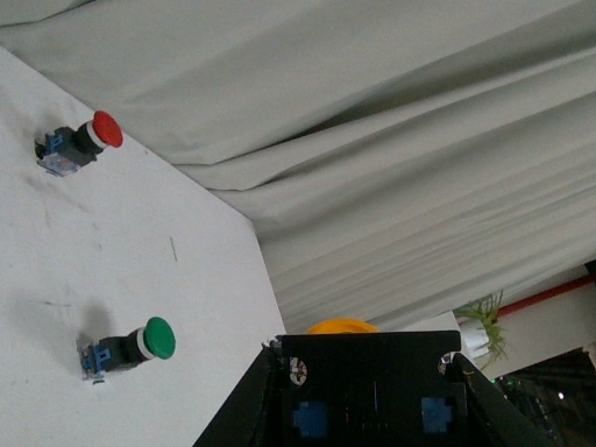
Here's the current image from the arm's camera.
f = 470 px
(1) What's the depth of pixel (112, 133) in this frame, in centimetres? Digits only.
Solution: 46.9
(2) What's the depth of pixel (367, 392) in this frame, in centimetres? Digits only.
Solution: 8.3
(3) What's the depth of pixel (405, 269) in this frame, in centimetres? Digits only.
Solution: 144.5
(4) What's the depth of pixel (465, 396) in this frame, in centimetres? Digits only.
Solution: 8.0
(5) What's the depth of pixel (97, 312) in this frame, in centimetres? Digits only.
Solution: 45.0
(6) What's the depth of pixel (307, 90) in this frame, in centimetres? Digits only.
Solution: 65.3
